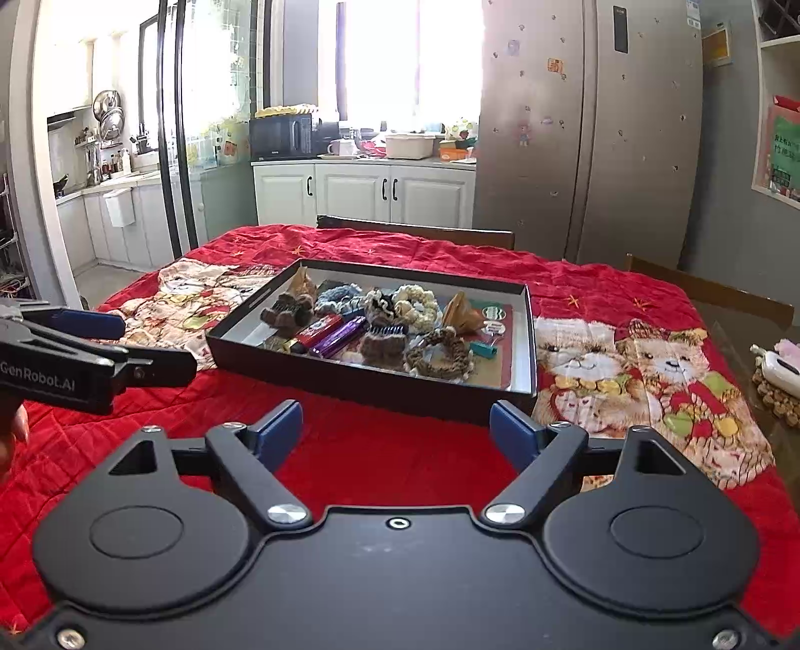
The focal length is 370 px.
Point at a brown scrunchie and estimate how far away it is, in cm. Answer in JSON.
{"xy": [456, 348], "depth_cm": 36.9}
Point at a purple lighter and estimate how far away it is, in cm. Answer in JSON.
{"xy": [329, 346], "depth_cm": 37.8}
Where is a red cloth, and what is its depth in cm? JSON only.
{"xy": [354, 454], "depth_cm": 27.7}
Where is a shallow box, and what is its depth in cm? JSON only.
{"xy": [506, 375], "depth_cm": 35.3}
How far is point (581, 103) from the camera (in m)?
1.095
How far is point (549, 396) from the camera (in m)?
0.333
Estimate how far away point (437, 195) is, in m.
1.807
